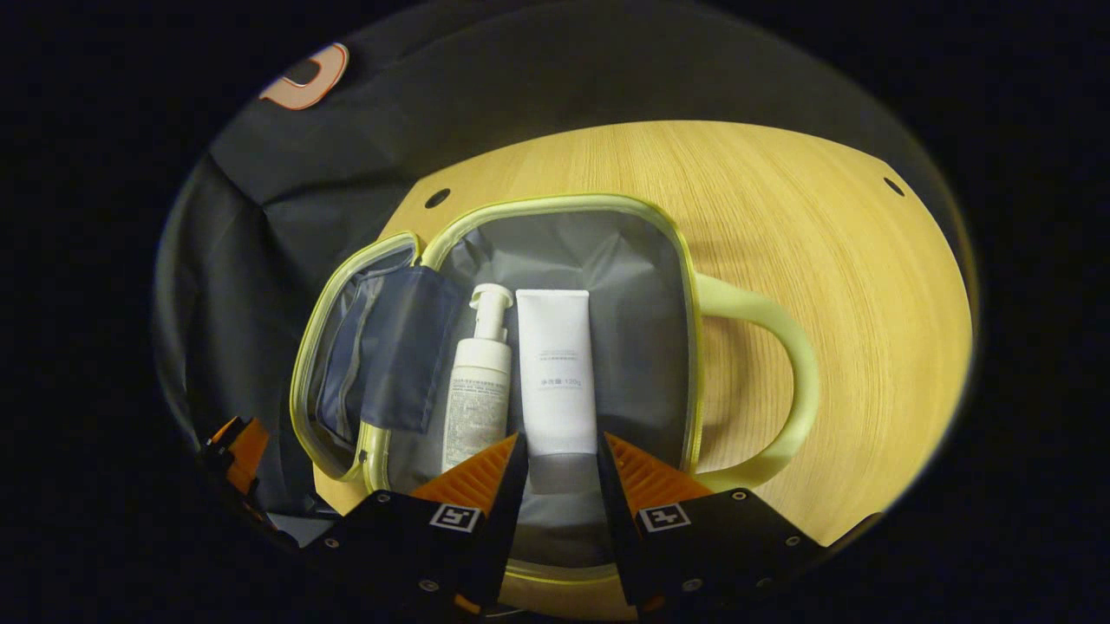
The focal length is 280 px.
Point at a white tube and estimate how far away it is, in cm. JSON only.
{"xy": [552, 310], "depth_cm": 17.9}
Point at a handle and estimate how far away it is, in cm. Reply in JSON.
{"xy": [726, 302], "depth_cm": 13.9}
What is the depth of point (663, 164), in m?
0.273
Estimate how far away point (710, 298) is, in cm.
14.4
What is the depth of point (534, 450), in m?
0.140
